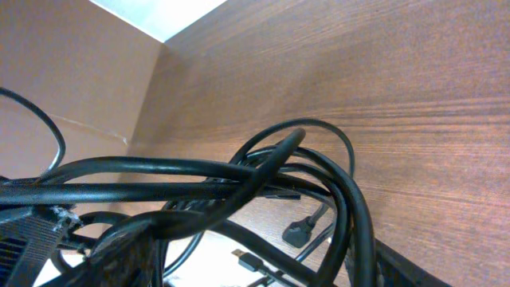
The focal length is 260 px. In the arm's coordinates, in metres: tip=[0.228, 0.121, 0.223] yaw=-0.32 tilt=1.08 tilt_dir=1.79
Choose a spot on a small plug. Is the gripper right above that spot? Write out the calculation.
Small plug: pixel (296, 235)
Going straight down, the gripper lands at: (421, 253)
Offset right in the picture ≈ -0.134 m
Offset up in the picture ≈ 0.023 m
Picture right, in the arm's axes = (cos(yaw), sin(yaw)) = (cos(-0.32), sin(-0.32)) = (0.949, -0.315)
Picture up, in the arm's axes = (-sin(yaw), cos(yaw)) = (0.315, 0.949)
Move = offset right × picture right + offset up × picture up = -0.134 × (0.949, -0.315) + 0.023 × (0.315, 0.949) = (-0.120, 0.064) m
Target = tip + move = (0.228, 0.121) + (-0.120, 0.064) = (0.108, 0.185) m
Length of the move = √((-0.120)² + 0.064²) = 0.136 m
Lined up (within 0.02 m)? 0.136 ≥ 0.02, so no
